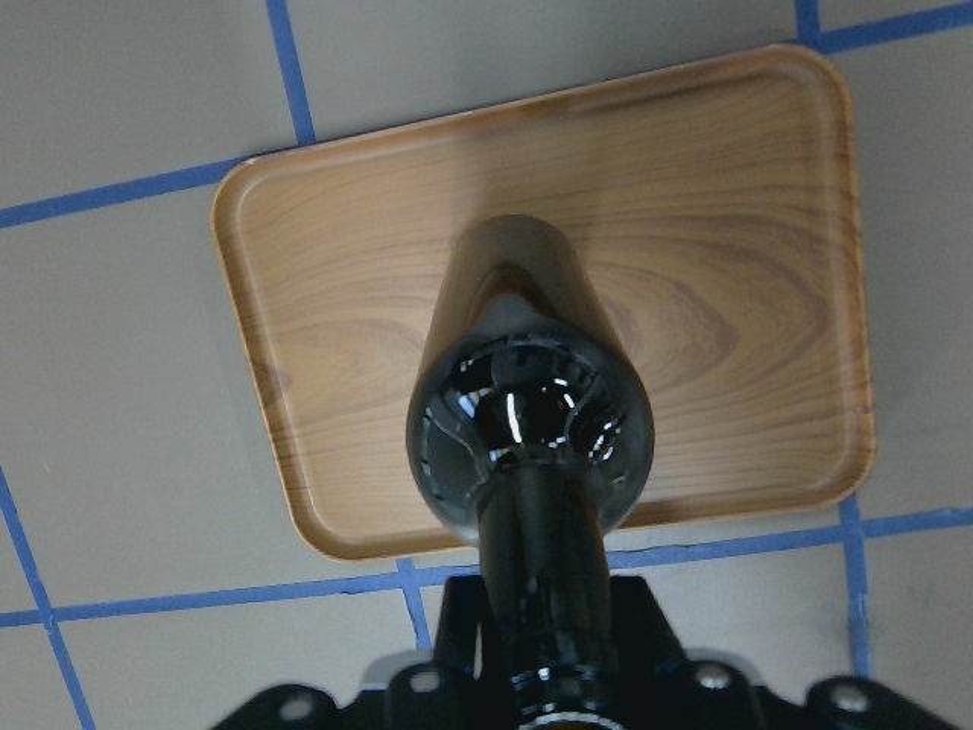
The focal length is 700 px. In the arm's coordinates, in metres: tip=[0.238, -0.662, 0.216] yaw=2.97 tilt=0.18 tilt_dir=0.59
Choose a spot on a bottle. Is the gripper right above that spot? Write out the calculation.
Bottle: pixel (525, 411)
Spot straight below the gripper: (567, 384)
Error right in the picture ≈ -0.007 m
Error up in the picture ≈ 0.040 m (measured in the arm's xy plane; from this camera angle, the point appears below the landing spot)
Picture right, in the arm's axes = (cos(yaw), sin(yaw)) = (cos(2.97), sin(2.97)) = (-0.985, 0.171)
Picture up, in the arm's axes = (-sin(yaw), cos(yaw)) = (-0.171, -0.985)
Move = error right × picture right + error up × picture up = -0.007 × (-0.985, 0.171) + 0.040 × (-0.171, -0.985) = (0.000, -0.041) m
Target = tip + move = (0.238, -0.662) + (0.000, -0.041) = (0.238, -0.703) m
Distance to move = √(0.000² + (-0.041)²) = 0.041 m
Lined up (within 0.02 m)? 0.041 ≥ 0.02, so no
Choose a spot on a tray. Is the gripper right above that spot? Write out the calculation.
Tray: pixel (730, 230)
Spot straight below the gripper: (567, 384)
Error right in the picture ≈ 0.077 m
Error up in the picture ≈ 0.079 m
Picture right, in the arm's axes = (cos(yaw), sin(yaw)) = (cos(2.97), sin(2.97)) = (-0.985, 0.171)
Picture up, in the arm's axes = (-sin(yaw), cos(yaw)) = (-0.171, -0.985)
Move = error right × picture right + error up × picture up = 0.077 × (-0.985, 0.171) + 0.079 × (-0.171, -0.985) = (-0.089, -0.065) m
Target = tip + move = (0.238, -0.662) + (-0.089, -0.065) = (0.149, -0.727) m
Distance to move = √((-0.089)² + (-0.065)²) = 0.110 m
Lined up (within 0.02 m)? 0.110 ≥ 0.02, so no
